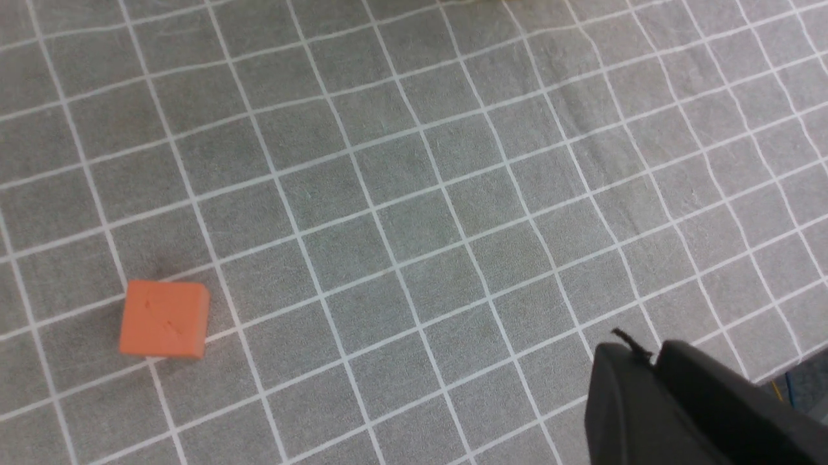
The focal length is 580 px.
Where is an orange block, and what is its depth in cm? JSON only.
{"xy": [168, 305], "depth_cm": 29.3}
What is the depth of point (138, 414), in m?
0.308
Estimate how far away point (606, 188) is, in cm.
40.9
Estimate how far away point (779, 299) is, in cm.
41.8
